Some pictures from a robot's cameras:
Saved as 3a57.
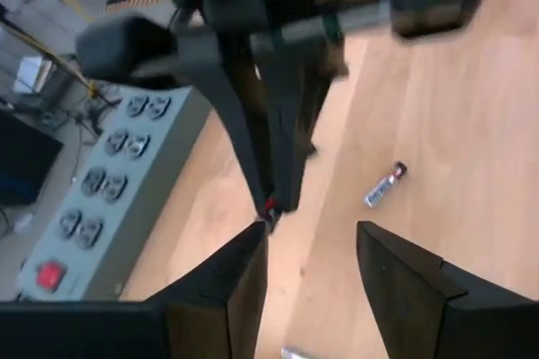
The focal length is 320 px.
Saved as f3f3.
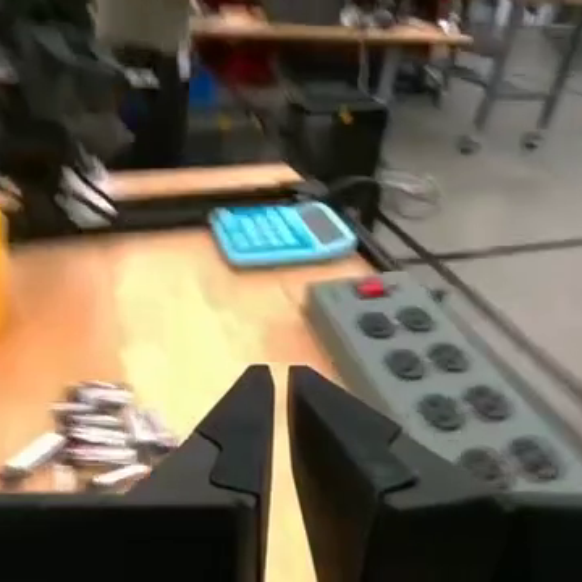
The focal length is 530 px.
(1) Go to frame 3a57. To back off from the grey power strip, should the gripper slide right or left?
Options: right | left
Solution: right
